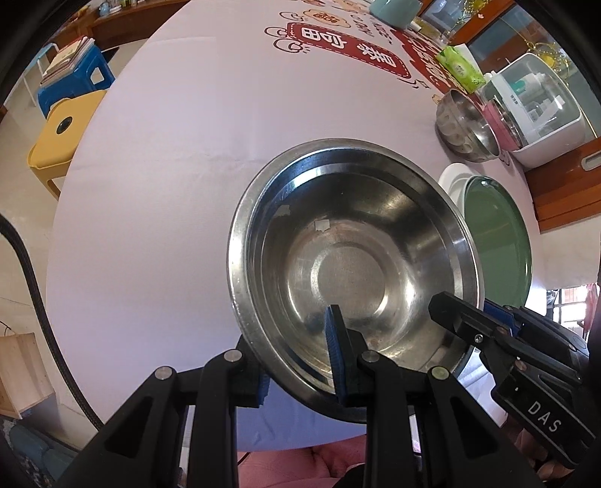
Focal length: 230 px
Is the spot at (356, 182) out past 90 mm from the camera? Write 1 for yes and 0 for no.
1

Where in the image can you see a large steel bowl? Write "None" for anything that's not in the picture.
(351, 263)

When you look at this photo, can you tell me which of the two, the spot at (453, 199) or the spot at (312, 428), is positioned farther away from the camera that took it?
The spot at (453, 199) is more distant.

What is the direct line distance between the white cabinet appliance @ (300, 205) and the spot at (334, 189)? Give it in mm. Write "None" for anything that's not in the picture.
None

